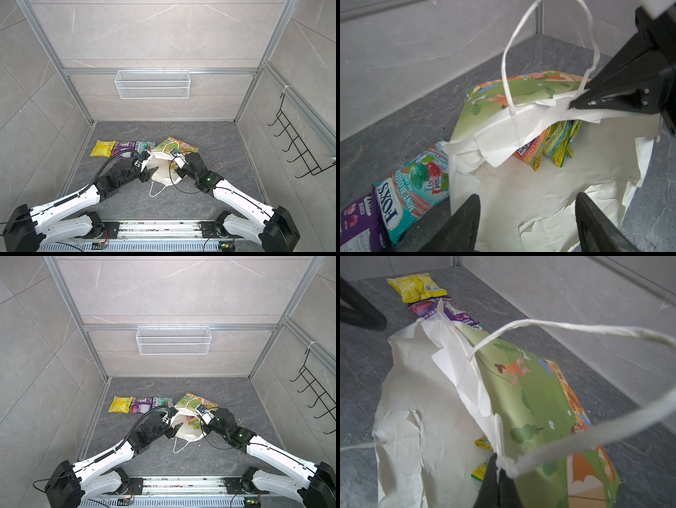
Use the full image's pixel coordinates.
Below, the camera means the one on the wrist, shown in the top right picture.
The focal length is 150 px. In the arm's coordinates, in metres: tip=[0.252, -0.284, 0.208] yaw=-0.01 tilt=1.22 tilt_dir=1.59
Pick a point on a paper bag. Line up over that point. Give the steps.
Paper bag: at (522, 189)
Spot straight below the gripper: (535, 239)
Offset right in the image ≈ -0.021 m
Offset up in the image ≈ 0.070 m
Image right, in the arm's axes = (cos(yaw), sin(yaw)) = (cos(-0.01), sin(-0.01)) = (1.000, -0.010)
Image up, in the arm's axes = (-sin(yaw), cos(yaw)) = (0.010, 1.000)
Move = offset right × image right + offset up × image up = -0.021 × (1.000, -0.010) + 0.070 × (0.010, 1.000) = (-0.020, 0.070) m
Target = tip + move = (0.252, -0.284) + (-0.020, 0.070) = (0.232, -0.214) m
Distance to move = √((-0.020)² + 0.070²) = 0.073 m
Lined up before the move (within 0.02 m)? 0.073 ≥ 0.02, so no
